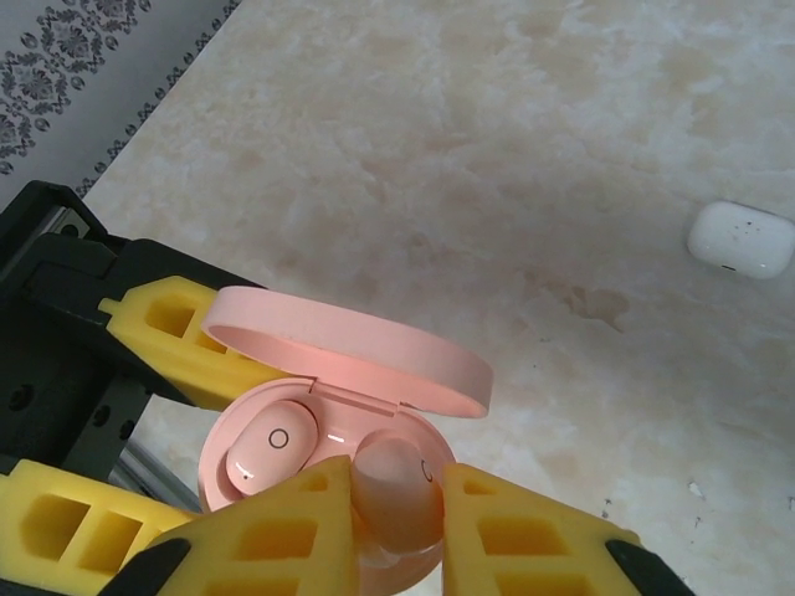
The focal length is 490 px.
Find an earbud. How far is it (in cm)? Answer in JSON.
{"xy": [277, 441], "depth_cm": 10.3}
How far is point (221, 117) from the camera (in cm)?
51.6
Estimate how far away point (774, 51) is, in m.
0.379
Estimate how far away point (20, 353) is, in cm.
11.8
